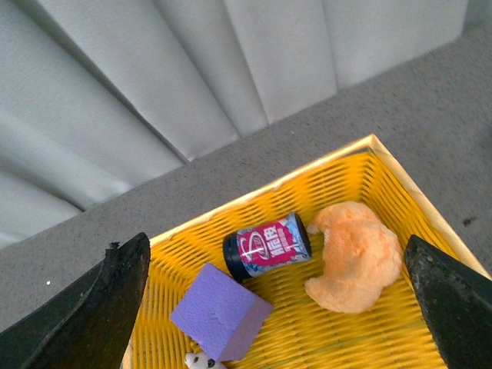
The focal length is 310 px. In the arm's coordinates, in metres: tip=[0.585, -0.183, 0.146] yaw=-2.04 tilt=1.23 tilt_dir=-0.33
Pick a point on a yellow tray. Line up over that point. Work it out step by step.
Yellow tray: at (346, 181)
Where the gripper would land: (350, 360)
Gap right in the picture ≈ 0.031 m
Gap up in the picture ≈ 0.148 m
Picture right, in the arm's axes = (cos(yaw), sin(yaw)) = (cos(-2.04), sin(-2.04)) = (-0.452, -0.892)
Picture up, in the arm's axes = (-sin(yaw), cos(yaw)) = (0.892, -0.452)
Move = gap right × picture right + gap up × picture up = 0.031 × (-0.452, -0.892) + 0.148 × (0.892, -0.452) = (0.118, -0.095) m
Target = tip + move = (0.585, -0.183) + (0.118, -0.095) = (0.703, -0.278) m
Length of the move = √(0.118² + (-0.095)²) = 0.151 m
Lined up before the move (within 0.02 m)? 0.151 ≥ 0.02, so no
